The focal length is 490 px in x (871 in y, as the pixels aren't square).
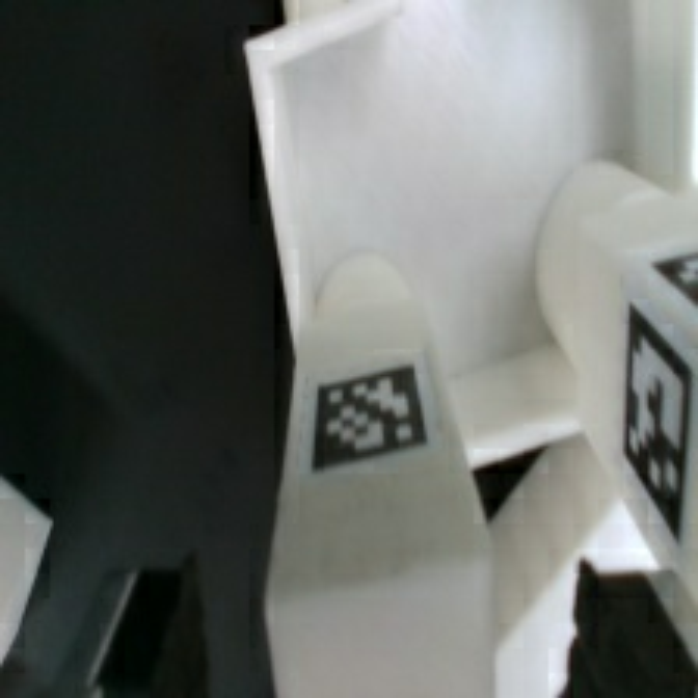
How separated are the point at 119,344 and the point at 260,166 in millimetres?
55

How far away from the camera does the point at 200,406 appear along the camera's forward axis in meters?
0.16

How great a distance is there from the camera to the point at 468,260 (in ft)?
0.49

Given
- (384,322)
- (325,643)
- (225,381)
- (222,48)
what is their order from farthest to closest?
(225,381), (222,48), (384,322), (325,643)

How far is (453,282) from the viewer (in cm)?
15.2

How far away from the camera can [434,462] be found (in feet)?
0.26

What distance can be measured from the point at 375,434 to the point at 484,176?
0.08 metres

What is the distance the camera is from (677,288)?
0.09m

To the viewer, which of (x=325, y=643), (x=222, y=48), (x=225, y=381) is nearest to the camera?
(x=325, y=643)

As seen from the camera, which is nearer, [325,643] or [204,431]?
[325,643]

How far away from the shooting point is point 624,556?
0.14m

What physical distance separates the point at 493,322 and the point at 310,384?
75 millimetres

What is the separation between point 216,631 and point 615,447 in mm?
135

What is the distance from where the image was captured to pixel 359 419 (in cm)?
9.0

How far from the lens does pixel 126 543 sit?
16.9cm

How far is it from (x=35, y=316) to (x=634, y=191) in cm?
17.0

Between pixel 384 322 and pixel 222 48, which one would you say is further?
pixel 222 48

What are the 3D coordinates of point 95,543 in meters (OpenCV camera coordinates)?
(-0.088, 0.038, 0.169)

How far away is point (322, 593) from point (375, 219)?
92 millimetres

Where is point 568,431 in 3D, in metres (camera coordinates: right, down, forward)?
(0.056, 0.013, 0.130)

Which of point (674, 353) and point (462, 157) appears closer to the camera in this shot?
point (674, 353)

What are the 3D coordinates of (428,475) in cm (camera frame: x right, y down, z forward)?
(1.2, 1.1, 7.6)

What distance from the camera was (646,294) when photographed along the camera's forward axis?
0.312ft
